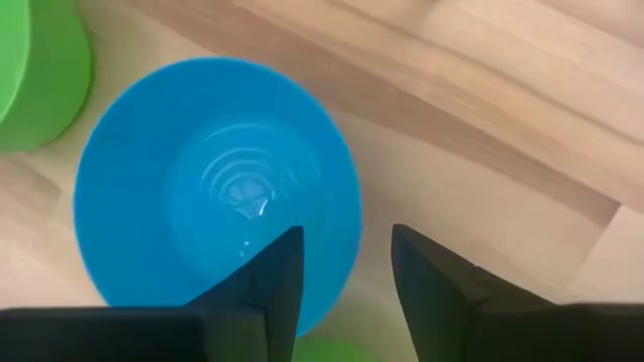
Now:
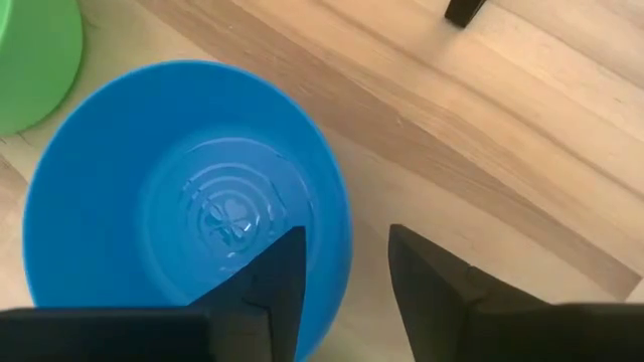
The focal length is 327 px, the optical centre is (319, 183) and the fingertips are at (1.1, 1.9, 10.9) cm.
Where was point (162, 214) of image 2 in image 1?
[187, 201]
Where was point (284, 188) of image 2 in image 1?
[294, 165]
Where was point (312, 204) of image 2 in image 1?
[322, 177]
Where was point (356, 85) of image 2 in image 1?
[347, 61]
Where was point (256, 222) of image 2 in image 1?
[272, 198]
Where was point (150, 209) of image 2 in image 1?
[176, 198]
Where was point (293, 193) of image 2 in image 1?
[303, 169]
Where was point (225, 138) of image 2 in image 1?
[235, 125]
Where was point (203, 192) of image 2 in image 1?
[221, 177]
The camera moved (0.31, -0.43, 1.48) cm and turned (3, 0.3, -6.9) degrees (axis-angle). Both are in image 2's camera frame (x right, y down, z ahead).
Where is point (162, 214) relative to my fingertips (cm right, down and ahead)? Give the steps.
Match in image 1: (187, 201)
Lens distortion: small
With the camera's turn undone = (187, 201) rotated by (-3, -0.3, 6.9) degrees = (182, 202)
Disparity in x = 182 - 162 = 20 px
Pixels from centre = 182 - 319 = -137 px
Depth = (focal length · move right - pixels from centre · move ahead) / disparity = (327 · 0.31 - (-137) · 1.48) / 20 = (101.37 - (-202.76)) / 20 = 304.13 / 20 = 15.2 cm
Right of the camera = (x - centre x) · depth / focal length = (162 - 319) · 15.2 / 327 = -7.3 cm
Down from the camera = (y - centre y) · depth / focal length = (214 - 183) · 15.2 / 327 = 1.4 cm
Offset = (right, down, depth) - fingertips = (-7.3, 1.4, 15.2) - (1.1, 1.9, 10.9) = (-8.4, -0.5, 4.3) cm
Between the fingers? no
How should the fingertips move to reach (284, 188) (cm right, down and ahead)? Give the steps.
Match in image 1: (294, 165)
Lens distortion: small
With the camera's turn undone = (294, 165) rotated by (-3, -0.3, 6.9) degrees = (294, 179)
Disparity in x = 294 - 284 = 10 px
Pixels from centre = 294 - 319 = -25 px
Depth = (focal length · move right - pixels from centre · move ahead) / disparity = (327 · 0.31 - (-25) · 1.48) / 10 = (101.37 - (-37)) / 10 = 138.37 / 10 = 13.8 cm
Right of the camera = (x - centre x) · depth / focal length = (284 - 319) · 13.8 / 327 = -1.5 cm
Down from the camera = (y - centre y) · depth / focal length = (188 - 183) · 13.8 / 327 = 0.2 cm
Offset = (right, down, depth) - fingertips = (-1.5, 0.2, 13.8) - (1.1, 1.9, 10.9) = (-2.6, -1.7, 2.9) cm
Between the fingers? no
